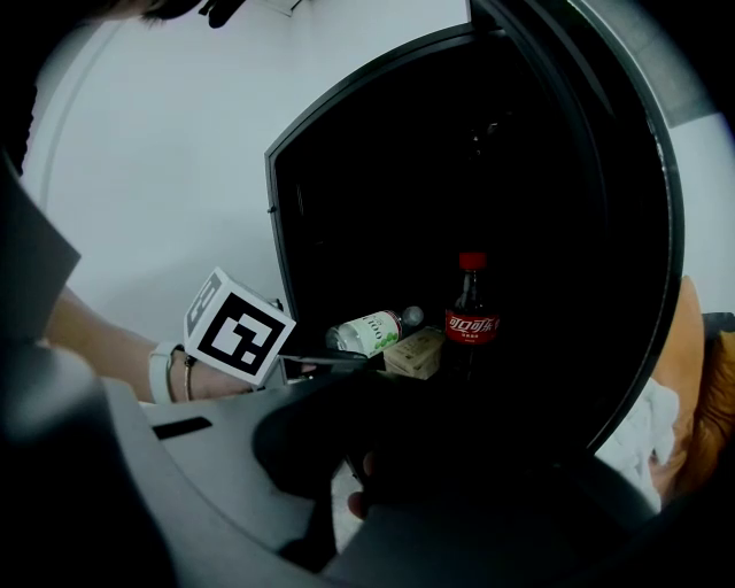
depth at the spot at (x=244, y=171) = 18.1 in.
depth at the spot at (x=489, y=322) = 5.9 in.
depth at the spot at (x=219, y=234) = 17.1 in.
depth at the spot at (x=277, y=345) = 4.9 in.
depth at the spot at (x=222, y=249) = 17.5 in.
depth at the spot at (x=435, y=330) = 10.0 in.
